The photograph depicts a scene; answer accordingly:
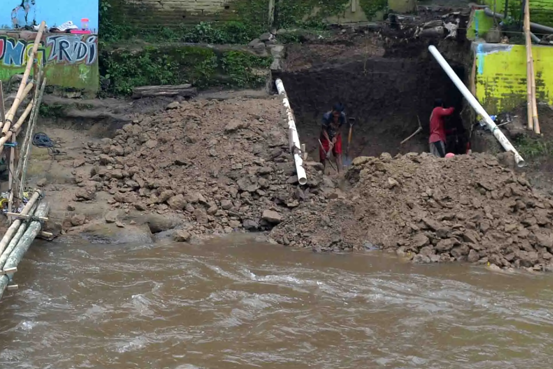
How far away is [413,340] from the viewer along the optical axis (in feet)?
43.6

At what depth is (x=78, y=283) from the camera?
1438cm

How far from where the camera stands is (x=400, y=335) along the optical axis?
1340 centimetres

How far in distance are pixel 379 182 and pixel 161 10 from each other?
663cm

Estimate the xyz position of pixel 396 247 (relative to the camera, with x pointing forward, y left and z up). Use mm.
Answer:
(16483, -1654, -863)

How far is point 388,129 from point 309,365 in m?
9.86

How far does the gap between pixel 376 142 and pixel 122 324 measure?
9.46 m

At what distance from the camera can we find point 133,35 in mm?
21520

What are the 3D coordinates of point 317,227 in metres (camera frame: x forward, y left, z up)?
(16.89, -0.57, -0.61)

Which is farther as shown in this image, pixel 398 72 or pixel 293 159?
pixel 398 72

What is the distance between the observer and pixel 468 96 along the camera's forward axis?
1906 cm

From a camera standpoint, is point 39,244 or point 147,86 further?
point 147,86

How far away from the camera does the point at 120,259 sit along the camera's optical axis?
15.5 meters

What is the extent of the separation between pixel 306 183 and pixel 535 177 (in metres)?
3.56

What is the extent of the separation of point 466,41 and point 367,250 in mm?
5778

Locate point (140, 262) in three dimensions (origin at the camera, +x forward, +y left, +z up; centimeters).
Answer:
(1543, 182, -104)

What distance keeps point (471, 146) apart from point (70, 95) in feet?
22.7

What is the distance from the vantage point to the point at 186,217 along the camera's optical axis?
17.0 meters

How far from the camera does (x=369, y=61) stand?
2144cm

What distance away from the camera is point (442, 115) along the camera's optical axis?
65.1ft
